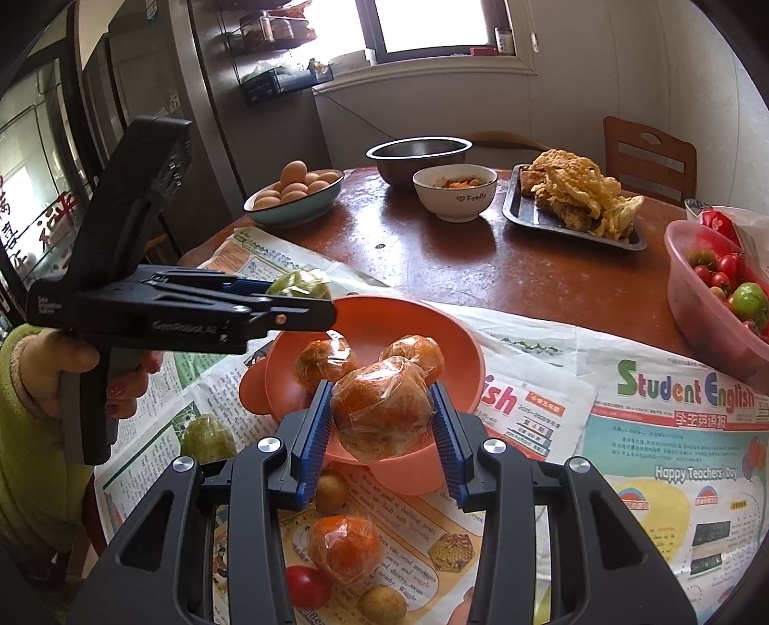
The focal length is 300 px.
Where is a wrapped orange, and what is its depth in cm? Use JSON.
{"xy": [382, 416], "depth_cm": 9.6}
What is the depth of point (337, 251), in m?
0.370
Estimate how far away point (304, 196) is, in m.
0.407
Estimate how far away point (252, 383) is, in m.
0.199
